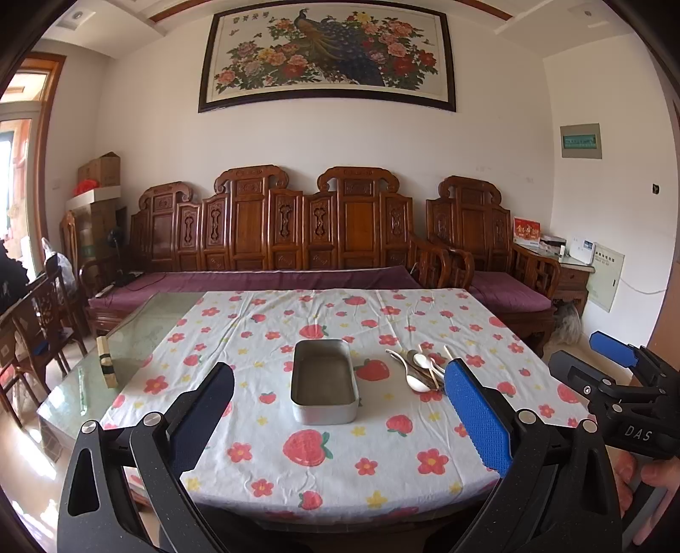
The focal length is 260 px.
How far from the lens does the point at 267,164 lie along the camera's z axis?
5.062 ft

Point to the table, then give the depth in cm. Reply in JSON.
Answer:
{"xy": [264, 464], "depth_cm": 34.3}

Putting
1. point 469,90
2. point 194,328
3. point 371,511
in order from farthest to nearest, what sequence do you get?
point 469,90 > point 194,328 > point 371,511

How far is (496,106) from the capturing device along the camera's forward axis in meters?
1.367

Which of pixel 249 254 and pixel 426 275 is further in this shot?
pixel 249 254

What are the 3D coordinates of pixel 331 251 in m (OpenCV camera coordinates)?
(-0.052, -0.238, 1.630)

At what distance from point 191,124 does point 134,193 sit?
73.6 centimetres

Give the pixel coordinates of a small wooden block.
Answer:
(106, 362)

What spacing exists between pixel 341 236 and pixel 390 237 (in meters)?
0.310

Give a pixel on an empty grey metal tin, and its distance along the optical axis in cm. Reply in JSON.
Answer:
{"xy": [324, 386], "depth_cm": 52.8}

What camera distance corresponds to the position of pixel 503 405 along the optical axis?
74 mm

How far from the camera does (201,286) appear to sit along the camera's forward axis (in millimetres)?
1349

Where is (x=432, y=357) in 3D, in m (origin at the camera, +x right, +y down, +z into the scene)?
(0.236, 0.173, 0.621)

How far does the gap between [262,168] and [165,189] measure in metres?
0.773

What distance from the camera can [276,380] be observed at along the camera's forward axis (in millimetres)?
541

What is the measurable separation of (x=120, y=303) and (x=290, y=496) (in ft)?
4.788

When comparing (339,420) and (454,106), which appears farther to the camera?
(454,106)

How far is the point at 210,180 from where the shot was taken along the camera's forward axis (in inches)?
61.07

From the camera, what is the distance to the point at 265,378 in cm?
54.6

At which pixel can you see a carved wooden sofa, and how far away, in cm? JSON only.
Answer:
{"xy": [298, 238], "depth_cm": 161.1}

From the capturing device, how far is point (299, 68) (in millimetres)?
1276
